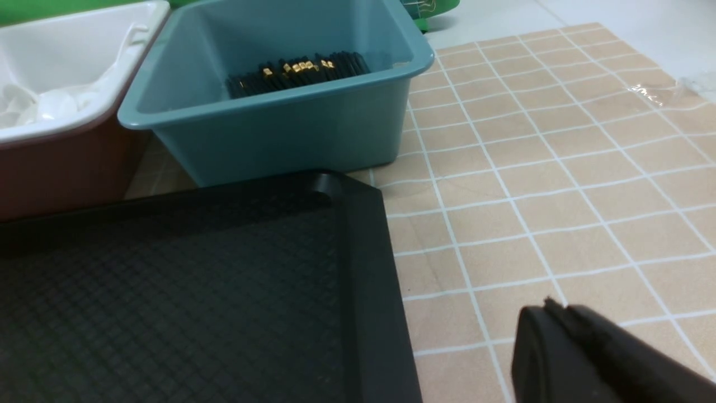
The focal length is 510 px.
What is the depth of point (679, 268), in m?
0.309
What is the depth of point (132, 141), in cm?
46.7
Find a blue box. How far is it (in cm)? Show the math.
Pixel: (279, 129)
Opposite edges: (129, 93), (408, 93)
Size in pixels = 408 - 129 = 279 px
True size ~ 21.7 cm
Distance from the camera = focal length * true size / size in pixels = 510 * 21.7 / 279 = 39.7 cm
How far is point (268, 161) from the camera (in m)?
0.411
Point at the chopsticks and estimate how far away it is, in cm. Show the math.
Pixel: (296, 73)
Opposite edges: (226, 85), (364, 59)
Size in pixels = sqrt((364 - 226)**2 + (85 - 59)**2) = 140 px
True size ~ 17.0 cm
Distance from the camera = focal length * true size / size in pixels = 510 * 17.0 / 140 = 61.9 cm
